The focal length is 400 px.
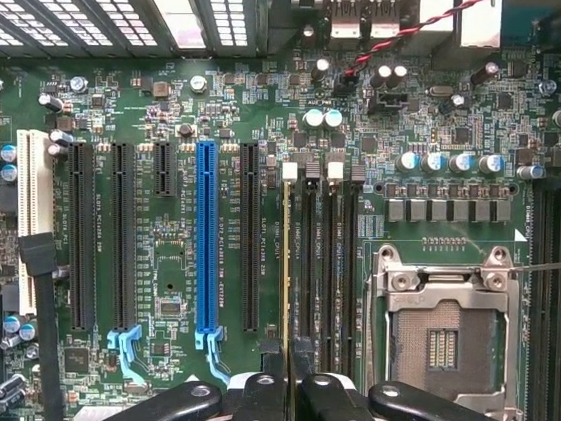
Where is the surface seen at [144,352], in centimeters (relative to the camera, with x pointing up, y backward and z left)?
(-7.1, -19.2, 6.8)

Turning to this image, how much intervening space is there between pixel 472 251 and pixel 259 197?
0.357 feet

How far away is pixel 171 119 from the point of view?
0.191 m

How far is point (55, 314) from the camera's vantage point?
0.181 m

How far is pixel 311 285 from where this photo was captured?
192mm

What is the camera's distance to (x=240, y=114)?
7.59 inches

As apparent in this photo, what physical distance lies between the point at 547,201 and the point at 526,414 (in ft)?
0.355

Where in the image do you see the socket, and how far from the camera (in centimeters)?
(443,343), 19.5 centimeters

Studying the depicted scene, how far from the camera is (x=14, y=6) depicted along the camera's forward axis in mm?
141

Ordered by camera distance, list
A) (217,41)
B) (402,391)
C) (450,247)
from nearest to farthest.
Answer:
1. (402,391)
2. (217,41)
3. (450,247)

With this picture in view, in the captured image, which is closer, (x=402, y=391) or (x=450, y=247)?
(x=402, y=391)

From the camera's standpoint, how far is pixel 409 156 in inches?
7.42

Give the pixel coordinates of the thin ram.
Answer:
(287, 273)

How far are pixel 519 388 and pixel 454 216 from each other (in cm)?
9.4

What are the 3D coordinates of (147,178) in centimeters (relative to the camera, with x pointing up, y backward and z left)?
(1.6, -19.1, 6.5)

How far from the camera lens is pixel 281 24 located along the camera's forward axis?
18.5 centimetres

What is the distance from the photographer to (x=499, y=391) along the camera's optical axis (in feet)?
0.642

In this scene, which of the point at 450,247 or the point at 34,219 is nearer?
the point at 34,219

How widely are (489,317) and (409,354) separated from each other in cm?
4.4
